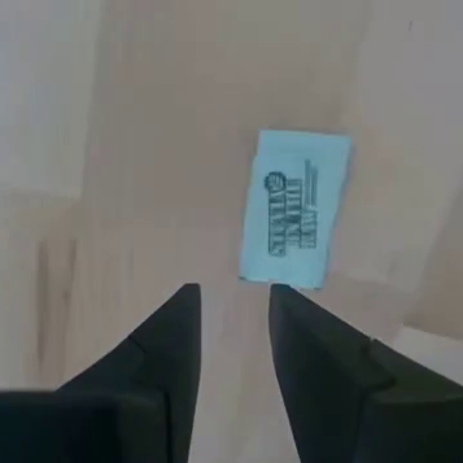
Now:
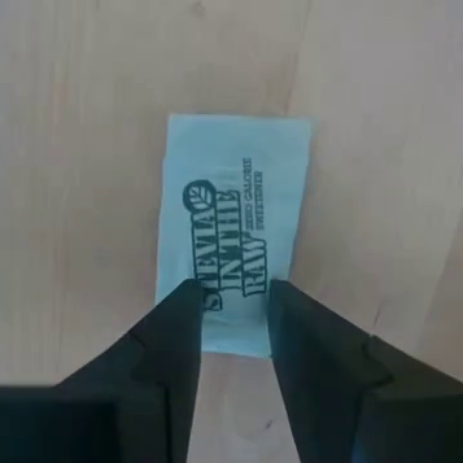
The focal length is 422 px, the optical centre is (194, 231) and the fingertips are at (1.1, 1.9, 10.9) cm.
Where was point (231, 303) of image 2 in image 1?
[291, 252]
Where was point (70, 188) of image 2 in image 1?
[193, 176]
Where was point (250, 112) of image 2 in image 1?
[311, 129]
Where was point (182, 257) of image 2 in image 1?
[261, 221]
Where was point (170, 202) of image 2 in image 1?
[255, 186]
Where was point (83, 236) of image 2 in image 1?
[199, 206]
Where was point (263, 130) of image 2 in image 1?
[318, 142]
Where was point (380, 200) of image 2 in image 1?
[392, 190]
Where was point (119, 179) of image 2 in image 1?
[225, 171]
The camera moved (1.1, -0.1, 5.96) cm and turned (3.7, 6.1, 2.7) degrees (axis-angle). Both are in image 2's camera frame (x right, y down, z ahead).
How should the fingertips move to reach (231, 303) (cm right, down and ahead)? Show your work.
Match in image 1: (291, 252)
Lens distortion: small
Without the rotation = (291, 252) rotated by (-3.7, -6.1, -2.7) degrees = (247, 275)
Parallax in y = 275 − 303 = -28 px
Pixels from centre = 275 − 231 = 44 px
Depth = (focal length × move down − pixels from centre × move ahead) ÷ parallax = (422 × (-0.1) − 44 × 5.96) ÷ (-28) = (-42.2 − 262.24) ÷ (-28) = -304.44 ÷ (-28) = 10.9 cm
Right of the camera = (x − centre x) × depth ÷ focal length = (231 − 194) × 10.9 ÷ 422 = 1.0 cm
Down from the camera = (y − centre y) × depth ÷ focal length = (303 − 231) × 10.9 ÷ 422 = 1.9 cm
From the fingertips = (right, down, depth) − fingertips = (1.0, 1.9, 10.9) − (1.1, 1.9, 10.9) = (-0.1, 0.0, 0.0) cm
Would the fingertips close on that exact spot? yes
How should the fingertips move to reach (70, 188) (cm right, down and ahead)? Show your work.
Match in image 1: (193, 176)
Lens distortion: small
Without the rotation = (193, 176) rotated by (-3.7, -6.1, -2.7) degrees = (146, 204)
Parallax in x = 146 − 70 = 76 px
Pixels from centre = 146 − 194 = -48 px
Depth = (focal length × move right − pixels from centre × move ahead) ÷ parallax = (422 × 1.1 − (-48) × 5.96) ÷ 76 = (464.2 − (-286.08)) ÷ 76 = 750.28 ÷ 76 = 9.9 cm
Right of the camera = (x − centre x) × depth ÷ focal length = (70 − 194) × 9.9 ÷ 422 = -2.9 cm
Down from the camera = (y − centre y) × depth ÷ focal length = (188 − 231) × 9.9 ÷ 422 = -1.0 cm
From the fingertips = (right, down, depth) − fingertips = (-2.9, -1.0, 9.9) − (1.1, 1.9, 10.9) = (-4.0, -2.9, -1.0) cm
Would the fingertips close on that exact spot? no
